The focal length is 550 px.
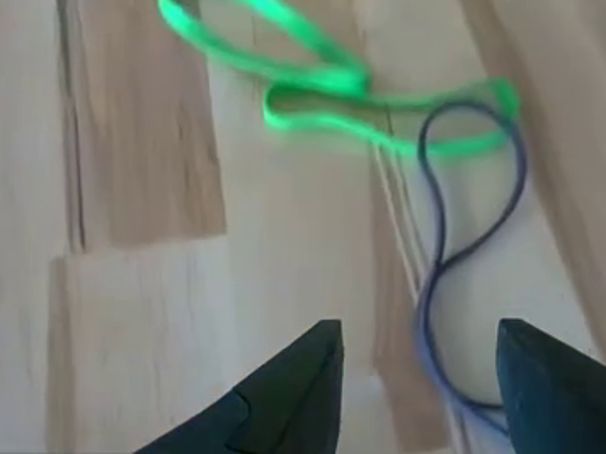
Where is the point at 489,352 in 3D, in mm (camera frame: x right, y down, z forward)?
(47, 32, 132)

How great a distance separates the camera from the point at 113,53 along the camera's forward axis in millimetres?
177

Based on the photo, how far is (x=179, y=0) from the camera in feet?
0.612

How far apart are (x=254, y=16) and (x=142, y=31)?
3.5 cm

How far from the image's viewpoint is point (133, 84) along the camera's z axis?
17.2cm

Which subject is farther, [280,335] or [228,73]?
[228,73]

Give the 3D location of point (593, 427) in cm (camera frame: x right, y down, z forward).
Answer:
(3.6, 2.5, 6.4)

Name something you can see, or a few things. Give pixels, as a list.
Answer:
- green band [324,77]
- dark band [440,269]

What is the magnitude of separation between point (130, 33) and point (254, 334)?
0.106 m

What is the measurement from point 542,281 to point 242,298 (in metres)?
0.079

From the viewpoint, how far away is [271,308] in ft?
0.455

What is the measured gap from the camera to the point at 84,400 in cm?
12.9

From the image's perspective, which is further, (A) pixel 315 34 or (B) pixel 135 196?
(A) pixel 315 34

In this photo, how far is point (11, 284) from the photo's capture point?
14.2 cm

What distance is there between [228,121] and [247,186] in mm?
23

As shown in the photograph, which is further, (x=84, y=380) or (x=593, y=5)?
(x=593, y=5)

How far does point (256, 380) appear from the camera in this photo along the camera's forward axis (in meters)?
0.077

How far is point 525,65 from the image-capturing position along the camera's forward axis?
0.177 metres
